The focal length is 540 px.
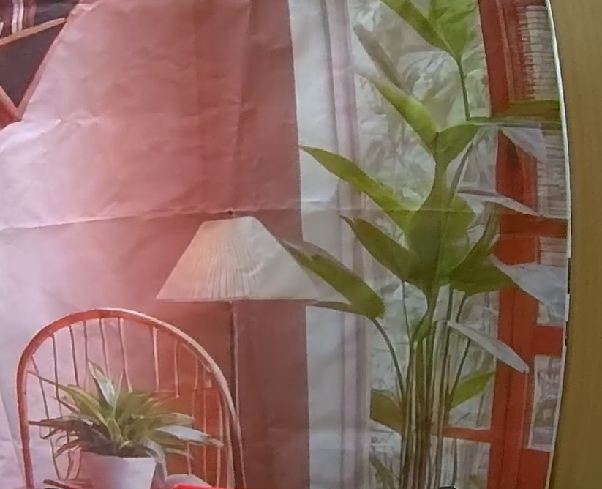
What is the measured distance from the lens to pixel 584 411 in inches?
28.31

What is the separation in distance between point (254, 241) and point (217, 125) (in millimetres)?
180

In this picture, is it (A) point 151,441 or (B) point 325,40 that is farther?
(A) point 151,441

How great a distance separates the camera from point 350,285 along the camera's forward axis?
0.783 meters

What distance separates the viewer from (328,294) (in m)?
0.787

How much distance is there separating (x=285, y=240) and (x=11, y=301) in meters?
0.485

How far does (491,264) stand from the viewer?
29.72 inches

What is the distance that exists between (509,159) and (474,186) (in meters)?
0.067

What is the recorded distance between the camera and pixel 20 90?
824 mm

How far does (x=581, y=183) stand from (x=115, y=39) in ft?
2.392

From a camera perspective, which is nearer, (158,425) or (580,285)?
(580,285)

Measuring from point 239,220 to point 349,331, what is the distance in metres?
0.225

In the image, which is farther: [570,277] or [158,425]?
[158,425]

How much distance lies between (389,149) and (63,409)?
2.227 ft

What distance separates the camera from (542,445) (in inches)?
29.55

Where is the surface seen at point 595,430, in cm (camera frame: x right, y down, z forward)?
(45.2, 25.3, 70.6)

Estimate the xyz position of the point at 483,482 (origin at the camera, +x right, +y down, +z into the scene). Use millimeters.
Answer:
(294, 356, 764)

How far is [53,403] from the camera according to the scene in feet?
2.781

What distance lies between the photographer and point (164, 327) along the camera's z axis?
32.14 inches

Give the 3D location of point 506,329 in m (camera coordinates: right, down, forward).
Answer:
(0.302, 0.112, 0.756)

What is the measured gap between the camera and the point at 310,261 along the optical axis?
0.786 m
